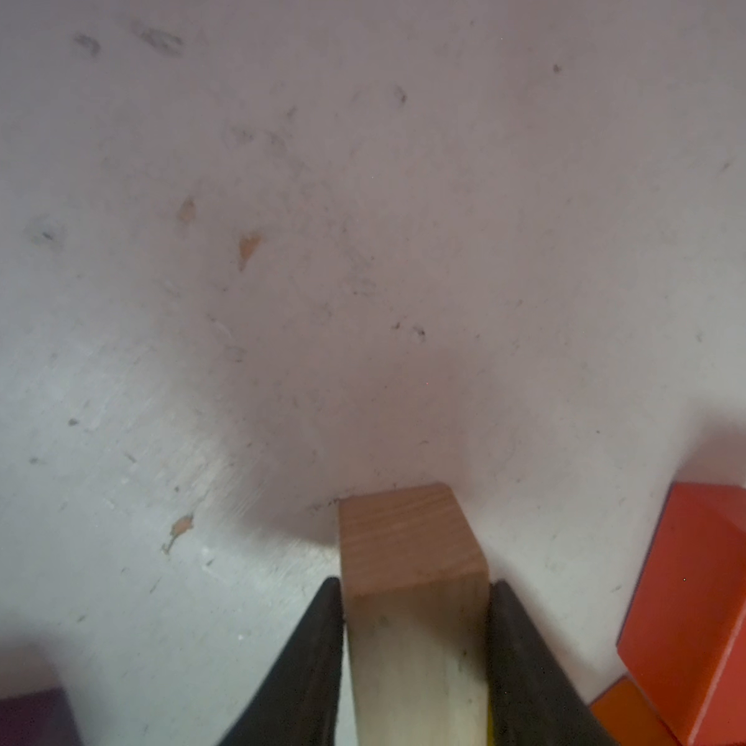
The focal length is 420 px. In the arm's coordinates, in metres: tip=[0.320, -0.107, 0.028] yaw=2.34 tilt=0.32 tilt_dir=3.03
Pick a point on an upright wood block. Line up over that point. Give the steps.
Upright wood block: pixel (411, 548)
Going straight down, the gripper lands at: (409, 602)
Error right in the picture ~ 0.000 m
Error up in the picture ~ 0.016 m
Picture right, in the arm's axes = (cos(yaw), sin(yaw)) = (cos(2.34), sin(2.34)) = (-0.696, 0.718)
Picture up, in the arm's axes = (-sin(yaw), cos(yaw)) = (-0.718, -0.696)
Move = error right * picture right + error up * picture up = 0.000 * (-0.696, 0.718) + 0.016 * (-0.718, -0.696) = (-0.011, -0.011) m
Goal = tip + move = (0.320, -0.107) + (-0.011, -0.011) = (0.309, -0.118) m
Distance to move = sqrt((-0.011)**2 + (-0.011)**2) = 0.016 m
Lined up already (within 0.02 m)? 0.016 < 0.02, so yes
